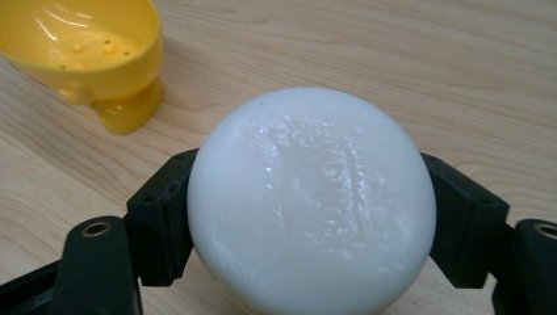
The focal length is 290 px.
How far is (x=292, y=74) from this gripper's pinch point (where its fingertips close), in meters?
0.111

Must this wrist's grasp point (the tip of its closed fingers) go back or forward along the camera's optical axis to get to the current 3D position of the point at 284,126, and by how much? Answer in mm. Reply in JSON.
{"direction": "back", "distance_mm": 35}

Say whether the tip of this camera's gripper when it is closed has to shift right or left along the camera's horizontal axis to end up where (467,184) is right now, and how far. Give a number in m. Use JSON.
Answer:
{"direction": "right", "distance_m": 0.041}

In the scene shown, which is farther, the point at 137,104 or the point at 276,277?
the point at 137,104

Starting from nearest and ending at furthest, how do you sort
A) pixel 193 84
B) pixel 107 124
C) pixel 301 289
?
pixel 301 289 → pixel 107 124 → pixel 193 84

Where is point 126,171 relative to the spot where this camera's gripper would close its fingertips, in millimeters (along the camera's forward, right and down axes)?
(49, -95, 1)

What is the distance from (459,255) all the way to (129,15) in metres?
0.207

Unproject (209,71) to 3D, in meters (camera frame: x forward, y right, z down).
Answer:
(0.204, -0.049, -0.061)

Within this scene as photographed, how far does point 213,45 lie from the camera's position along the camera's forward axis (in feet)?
0.721

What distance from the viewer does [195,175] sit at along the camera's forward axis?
77 millimetres

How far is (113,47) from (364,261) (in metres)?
0.198

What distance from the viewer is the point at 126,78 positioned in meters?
0.139

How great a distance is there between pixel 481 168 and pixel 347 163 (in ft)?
0.427

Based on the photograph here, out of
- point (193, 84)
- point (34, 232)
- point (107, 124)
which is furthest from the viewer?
point (193, 84)

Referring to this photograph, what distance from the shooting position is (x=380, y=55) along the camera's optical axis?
21.1 cm

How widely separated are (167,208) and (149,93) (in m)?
0.130

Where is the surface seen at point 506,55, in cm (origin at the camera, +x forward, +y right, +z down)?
(20.9, 16.9, -7.5)

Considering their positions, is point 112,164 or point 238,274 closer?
point 238,274

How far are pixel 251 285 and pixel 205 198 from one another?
0.077 ft

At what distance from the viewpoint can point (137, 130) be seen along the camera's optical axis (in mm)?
177

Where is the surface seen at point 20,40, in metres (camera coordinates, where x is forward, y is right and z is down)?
(0.168, -0.152, -0.069)

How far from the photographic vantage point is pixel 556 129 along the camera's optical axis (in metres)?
0.174

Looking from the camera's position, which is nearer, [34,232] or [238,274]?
[238,274]

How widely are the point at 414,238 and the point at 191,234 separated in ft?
0.181

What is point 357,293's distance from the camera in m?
0.062

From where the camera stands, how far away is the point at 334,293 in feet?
0.202

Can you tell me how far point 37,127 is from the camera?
0.179 meters
